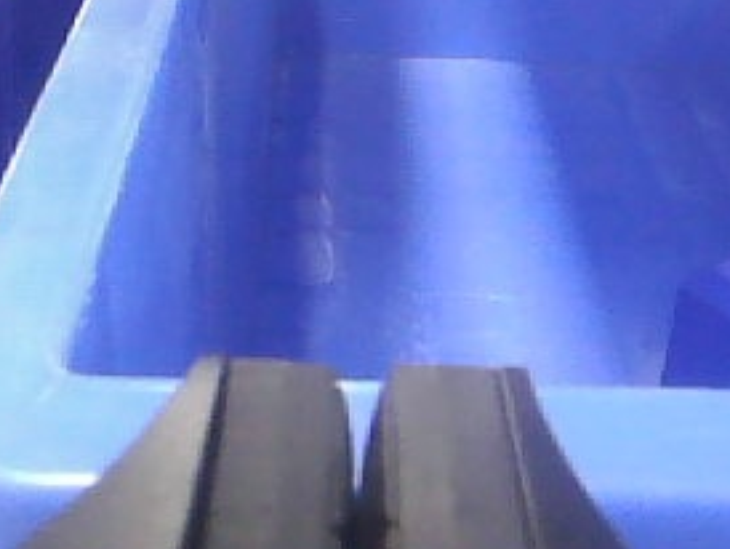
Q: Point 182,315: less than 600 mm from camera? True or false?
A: true
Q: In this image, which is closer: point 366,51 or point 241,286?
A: point 241,286
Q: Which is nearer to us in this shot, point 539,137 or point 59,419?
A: point 59,419
